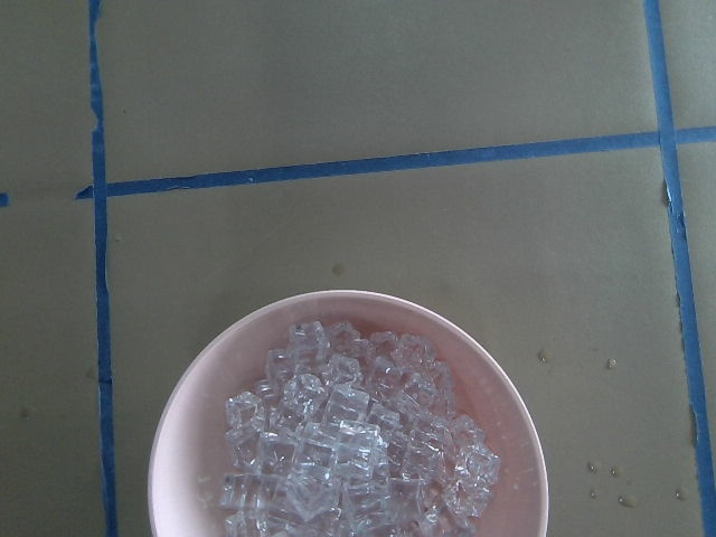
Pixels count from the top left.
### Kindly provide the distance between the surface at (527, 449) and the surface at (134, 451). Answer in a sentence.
Going straight from the surface at (527, 449) to the surface at (134, 451) covers 27.1 centimetres.

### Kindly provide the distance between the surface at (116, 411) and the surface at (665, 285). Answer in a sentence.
Going straight from the surface at (116, 411) to the surface at (665, 285) covers 39.3 centimetres.

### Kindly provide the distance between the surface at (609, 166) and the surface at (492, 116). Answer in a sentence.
Going straight from the surface at (609, 166) to the surface at (492, 116) covers 8.7 centimetres.

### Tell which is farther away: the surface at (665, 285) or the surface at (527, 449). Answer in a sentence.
Between the surface at (665, 285) and the surface at (527, 449), the greater distance from the camera belongs to the surface at (665, 285).

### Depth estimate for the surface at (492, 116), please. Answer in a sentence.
The surface at (492, 116) is at a depth of 36.5 centimetres.

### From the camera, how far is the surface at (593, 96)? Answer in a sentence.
The surface at (593, 96) lies at roughly 36.0 centimetres from the camera.

